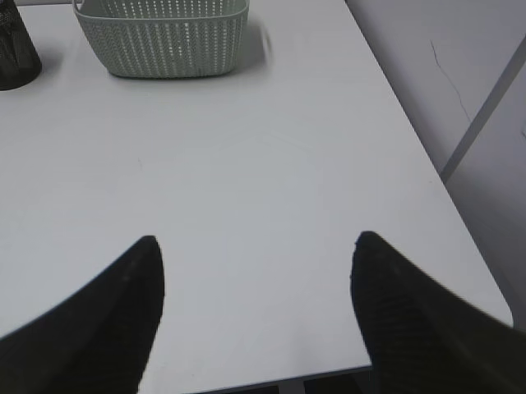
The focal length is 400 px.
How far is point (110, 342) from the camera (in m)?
0.081
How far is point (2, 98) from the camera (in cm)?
47.4
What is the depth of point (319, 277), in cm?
35.1
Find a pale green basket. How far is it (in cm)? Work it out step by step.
Location: (141, 38)
Endpoints: (87, 38), (242, 38)
Apparent span = 242 - 87 = 155 px
Physical span ≈ 17.5 cm
Depth = focal length · physical span / apparent span = 400 · 17.5 / 155 = 45.2 cm
